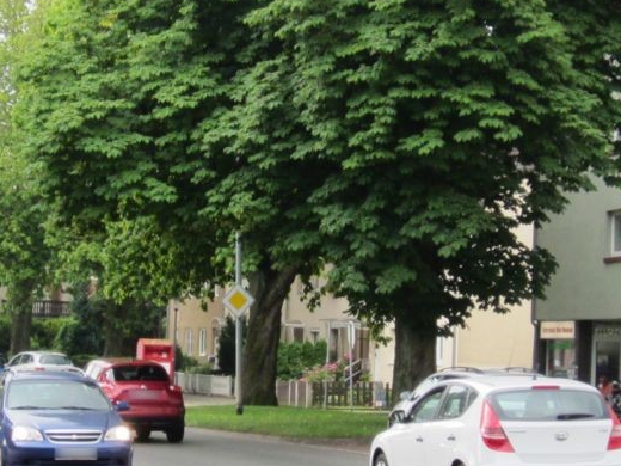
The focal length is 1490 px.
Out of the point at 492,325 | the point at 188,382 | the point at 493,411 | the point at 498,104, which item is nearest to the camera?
the point at 493,411

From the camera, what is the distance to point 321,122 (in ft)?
84.0

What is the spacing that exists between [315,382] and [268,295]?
392 inches

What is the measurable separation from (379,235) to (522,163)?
2.97m

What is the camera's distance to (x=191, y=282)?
143ft

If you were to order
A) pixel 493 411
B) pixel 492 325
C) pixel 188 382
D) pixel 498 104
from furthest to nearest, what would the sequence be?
pixel 188 382 > pixel 492 325 > pixel 498 104 > pixel 493 411

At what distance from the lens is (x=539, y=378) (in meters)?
16.5

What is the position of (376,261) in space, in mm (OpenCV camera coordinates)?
(1201, 509, 26929)

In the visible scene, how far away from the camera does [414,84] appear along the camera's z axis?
24.7 m

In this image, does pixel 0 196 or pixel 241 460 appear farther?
pixel 0 196

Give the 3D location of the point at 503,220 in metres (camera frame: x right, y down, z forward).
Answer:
(3.72, -0.24, 28.69)

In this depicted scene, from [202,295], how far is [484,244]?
61.9ft

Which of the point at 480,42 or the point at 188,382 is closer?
the point at 480,42

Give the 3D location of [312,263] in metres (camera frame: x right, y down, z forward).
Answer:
(0.04, 0.75, 36.46)

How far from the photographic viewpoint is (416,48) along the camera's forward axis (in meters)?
24.1

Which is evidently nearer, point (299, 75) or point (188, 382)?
point (299, 75)

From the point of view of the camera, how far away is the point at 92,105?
28039 millimetres

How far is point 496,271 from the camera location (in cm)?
2973

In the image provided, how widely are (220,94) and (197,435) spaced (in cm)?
942

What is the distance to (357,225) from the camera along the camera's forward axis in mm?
26338

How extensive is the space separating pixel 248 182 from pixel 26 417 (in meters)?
8.81

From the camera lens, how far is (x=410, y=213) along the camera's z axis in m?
26.3

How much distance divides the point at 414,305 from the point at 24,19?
36370 millimetres
